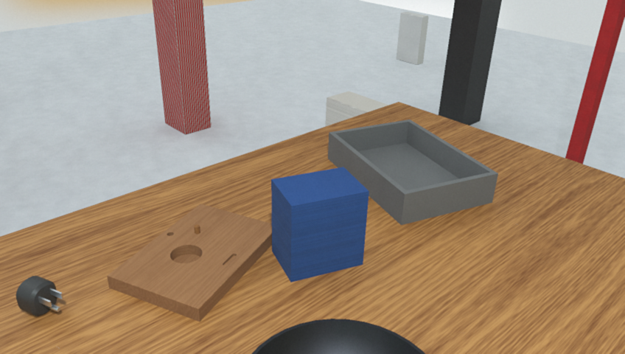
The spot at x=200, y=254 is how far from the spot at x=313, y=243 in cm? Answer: 12.9
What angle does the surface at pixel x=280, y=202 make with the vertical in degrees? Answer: 0
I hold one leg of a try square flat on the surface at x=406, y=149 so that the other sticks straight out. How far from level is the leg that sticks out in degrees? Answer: 90
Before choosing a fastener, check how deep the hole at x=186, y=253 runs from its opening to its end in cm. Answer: 1.2
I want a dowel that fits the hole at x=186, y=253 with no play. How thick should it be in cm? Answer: 3.3
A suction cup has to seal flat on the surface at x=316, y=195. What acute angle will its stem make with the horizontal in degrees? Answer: 90
